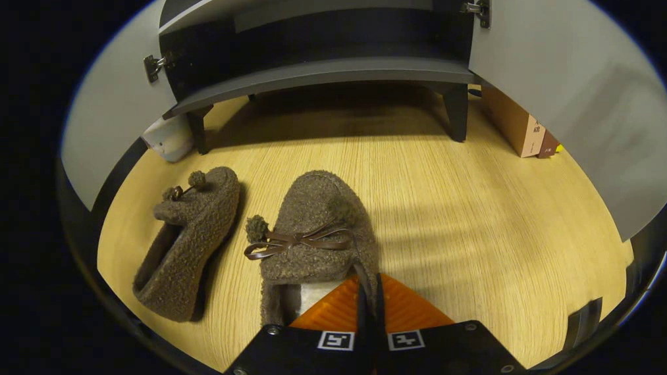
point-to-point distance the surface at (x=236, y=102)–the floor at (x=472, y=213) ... 66.7 cm
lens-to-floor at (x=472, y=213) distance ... 20.7 cm
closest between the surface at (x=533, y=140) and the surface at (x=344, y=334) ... The surface at (x=344, y=334)
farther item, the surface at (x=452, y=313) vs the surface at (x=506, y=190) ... The surface at (x=506, y=190)
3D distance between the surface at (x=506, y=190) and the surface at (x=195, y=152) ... 58.3 cm
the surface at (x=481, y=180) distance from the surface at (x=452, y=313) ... 19.9 cm
